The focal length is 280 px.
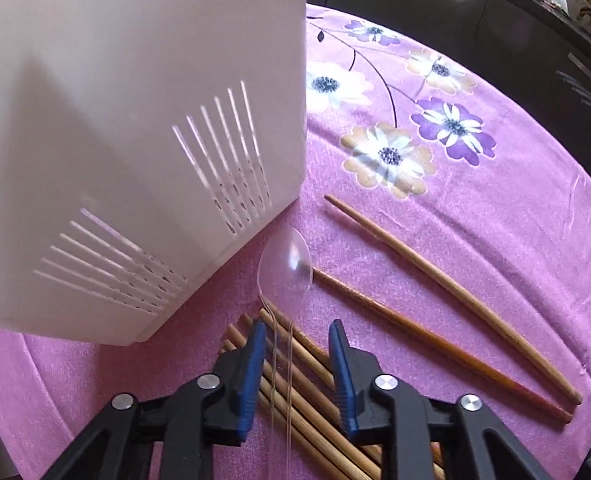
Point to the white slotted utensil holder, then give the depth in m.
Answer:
(114,119), 0.043 m

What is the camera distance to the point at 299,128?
0.102 meters

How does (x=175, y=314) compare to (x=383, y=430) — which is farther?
(x=175, y=314)

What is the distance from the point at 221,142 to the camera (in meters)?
0.075

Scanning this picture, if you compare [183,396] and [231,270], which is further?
[231,270]

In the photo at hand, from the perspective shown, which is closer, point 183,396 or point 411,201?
point 183,396

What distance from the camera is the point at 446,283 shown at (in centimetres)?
13.6

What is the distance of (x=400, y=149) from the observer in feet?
0.575

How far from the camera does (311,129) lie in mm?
184

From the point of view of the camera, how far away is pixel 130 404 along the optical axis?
0.062m

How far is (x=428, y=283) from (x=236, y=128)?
0.123m

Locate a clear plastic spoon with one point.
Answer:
(285, 261)

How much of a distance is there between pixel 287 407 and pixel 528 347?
14.3 centimetres

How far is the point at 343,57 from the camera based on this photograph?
0.724 feet

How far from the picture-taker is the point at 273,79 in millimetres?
71

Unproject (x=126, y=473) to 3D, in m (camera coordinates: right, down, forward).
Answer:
(-0.042, 0.056, 0.041)

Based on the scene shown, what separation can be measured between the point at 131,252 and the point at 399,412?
0.090 meters

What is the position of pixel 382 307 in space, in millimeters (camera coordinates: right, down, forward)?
(44, 33, 135)

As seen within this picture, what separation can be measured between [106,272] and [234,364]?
0.052 m
